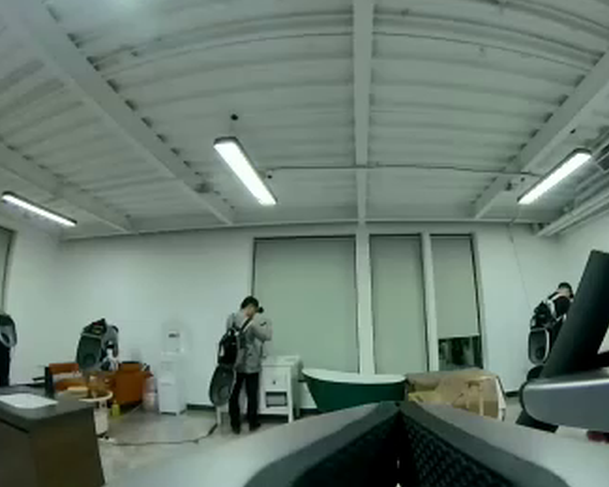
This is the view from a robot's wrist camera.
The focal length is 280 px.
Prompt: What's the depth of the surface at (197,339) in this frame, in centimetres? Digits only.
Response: 403.3

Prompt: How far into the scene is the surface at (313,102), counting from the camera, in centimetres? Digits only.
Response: 215.2

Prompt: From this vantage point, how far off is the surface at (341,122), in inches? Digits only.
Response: 92.8

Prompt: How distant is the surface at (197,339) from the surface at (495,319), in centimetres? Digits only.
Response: 429.2

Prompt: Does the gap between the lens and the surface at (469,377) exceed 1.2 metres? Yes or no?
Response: yes

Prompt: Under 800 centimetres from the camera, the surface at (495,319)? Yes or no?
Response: yes

